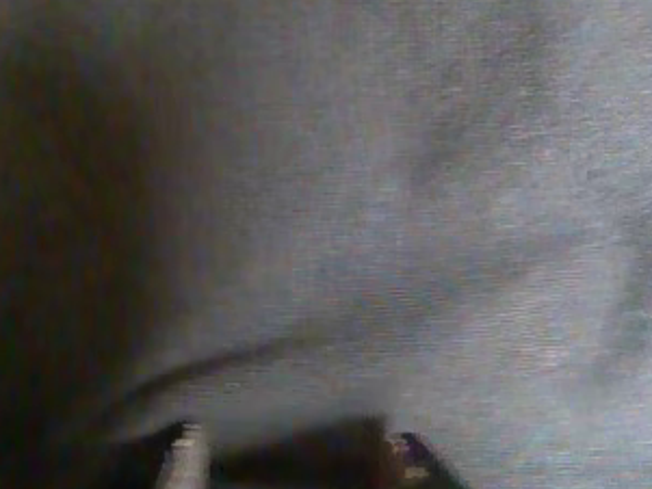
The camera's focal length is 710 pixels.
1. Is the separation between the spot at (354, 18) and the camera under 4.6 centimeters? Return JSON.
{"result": false}
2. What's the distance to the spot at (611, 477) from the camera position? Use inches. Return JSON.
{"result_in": 4.6}
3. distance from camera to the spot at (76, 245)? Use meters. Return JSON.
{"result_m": 0.093}
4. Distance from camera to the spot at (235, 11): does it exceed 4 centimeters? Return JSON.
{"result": true}
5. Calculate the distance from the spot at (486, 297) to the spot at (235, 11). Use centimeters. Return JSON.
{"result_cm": 5.5}
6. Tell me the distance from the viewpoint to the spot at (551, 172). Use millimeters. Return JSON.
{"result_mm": 107}
